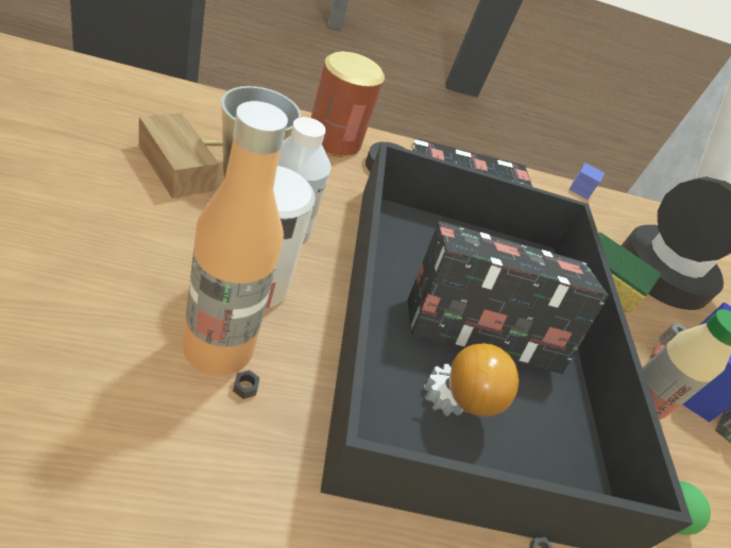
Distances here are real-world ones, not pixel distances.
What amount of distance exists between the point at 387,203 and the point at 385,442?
31.6 cm

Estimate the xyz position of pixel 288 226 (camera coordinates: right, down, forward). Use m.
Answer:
(-0.062, -0.038, 0.467)

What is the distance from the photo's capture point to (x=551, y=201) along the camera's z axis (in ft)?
2.258

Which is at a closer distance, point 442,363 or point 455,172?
point 442,363

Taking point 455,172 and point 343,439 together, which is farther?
point 455,172

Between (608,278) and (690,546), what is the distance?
24.9cm

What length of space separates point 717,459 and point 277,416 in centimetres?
43.4

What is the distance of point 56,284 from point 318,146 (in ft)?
0.846

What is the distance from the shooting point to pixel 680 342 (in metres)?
0.525

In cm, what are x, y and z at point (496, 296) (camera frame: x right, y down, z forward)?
(11.8, 2.0, 52.4)

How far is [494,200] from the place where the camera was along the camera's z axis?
694 mm

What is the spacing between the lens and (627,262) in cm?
69.8

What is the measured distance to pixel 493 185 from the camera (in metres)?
0.679

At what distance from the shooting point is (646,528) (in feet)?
1.425

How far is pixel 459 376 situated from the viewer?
1.559 feet

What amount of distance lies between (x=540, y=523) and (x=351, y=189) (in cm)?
42.0

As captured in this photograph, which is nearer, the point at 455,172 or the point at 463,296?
the point at 463,296

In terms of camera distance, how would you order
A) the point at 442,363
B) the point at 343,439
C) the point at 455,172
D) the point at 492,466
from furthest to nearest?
the point at 455,172
the point at 442,363
the point at 492,466
the point at 343,439

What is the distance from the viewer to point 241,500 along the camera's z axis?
16.46 inches

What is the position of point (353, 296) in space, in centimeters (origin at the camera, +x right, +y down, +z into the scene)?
(-1.1, 2.1, 54.5)

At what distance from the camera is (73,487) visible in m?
0.392

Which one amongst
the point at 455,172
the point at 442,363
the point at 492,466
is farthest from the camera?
the point at 455,172

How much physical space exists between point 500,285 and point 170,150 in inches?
14.17
